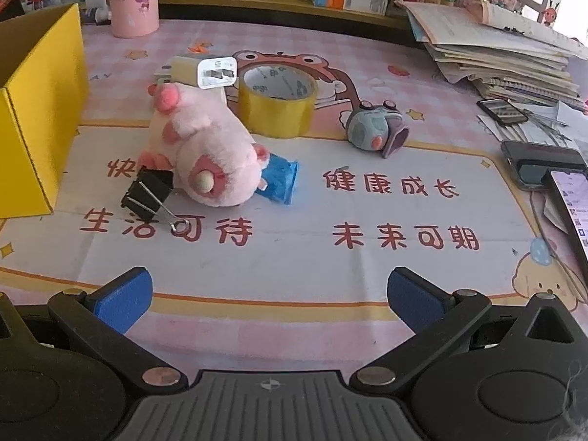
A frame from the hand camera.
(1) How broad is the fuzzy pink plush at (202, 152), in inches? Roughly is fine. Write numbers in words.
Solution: Four inches
